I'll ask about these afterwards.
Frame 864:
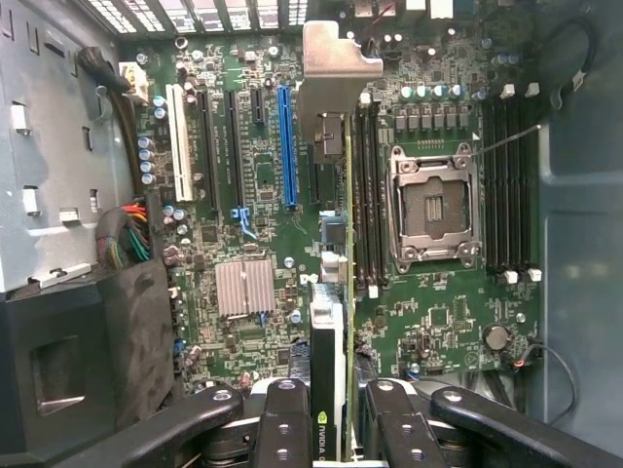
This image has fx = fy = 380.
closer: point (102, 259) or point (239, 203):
Point (102, 259).
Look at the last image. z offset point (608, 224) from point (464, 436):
16 centimetres.
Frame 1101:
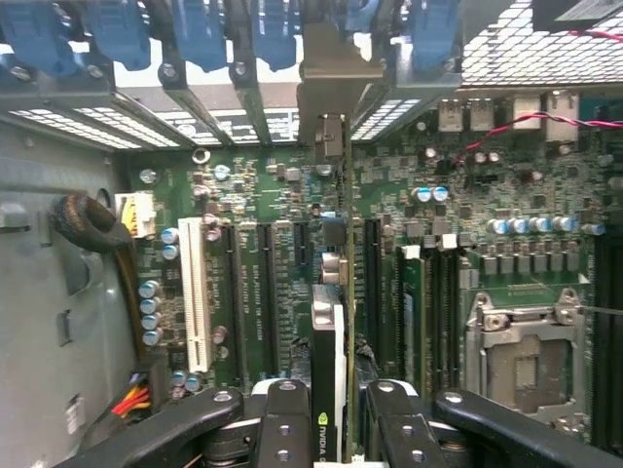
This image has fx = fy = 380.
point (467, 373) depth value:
23 centimetres.
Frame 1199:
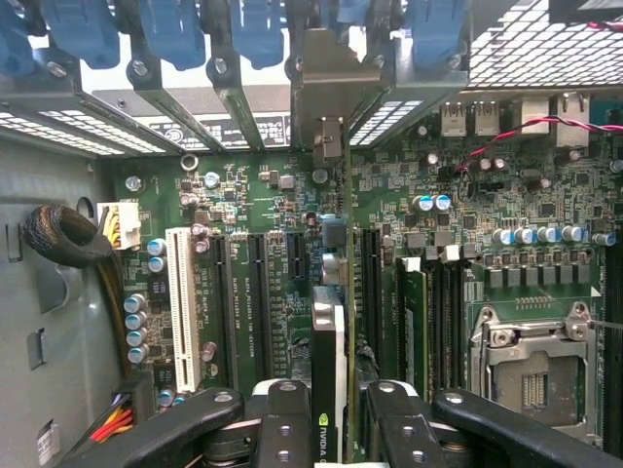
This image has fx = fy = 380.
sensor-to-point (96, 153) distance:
19 centimetres.
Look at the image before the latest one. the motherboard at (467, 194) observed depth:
23 centimetres.
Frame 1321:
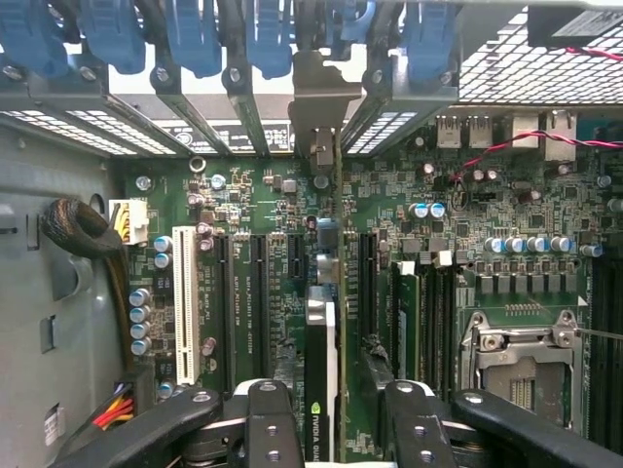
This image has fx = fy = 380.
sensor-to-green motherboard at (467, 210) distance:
22 centimetres.
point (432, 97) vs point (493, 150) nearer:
Point (432, 97).
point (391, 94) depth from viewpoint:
11 centimetres.
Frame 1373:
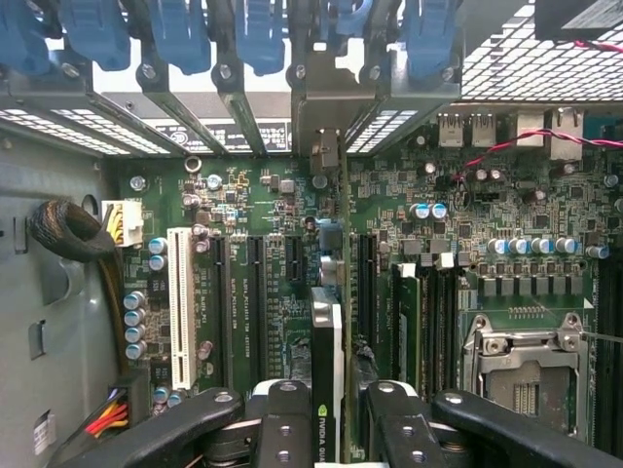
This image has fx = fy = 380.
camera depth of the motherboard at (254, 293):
21 centimetres.
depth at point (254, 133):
16 centimetres.
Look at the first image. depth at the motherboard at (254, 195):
30 centimetres.
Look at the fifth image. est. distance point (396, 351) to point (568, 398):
11 centimetres.
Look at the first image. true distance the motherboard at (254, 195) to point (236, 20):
13 centimetres.
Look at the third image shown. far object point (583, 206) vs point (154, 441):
Point (583, 206).
